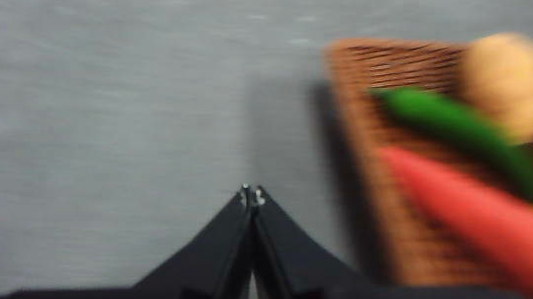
The lateral shift required before the jaws line up with the carrot near (x=482, y=213) is 5.2 inches right.
Measured against the claw, the basket near (x=393, y=198) lies right.
The green vegetable near (x=468, y=136) lies roughly 10.2 inches from the fingertips.
Along where the gripper points, the separation between its tips and the basket near (x=393, y=198) is 3.3 inches.
From the lens, the carrot near (x=482, y=213) is about 10.3 inches away.
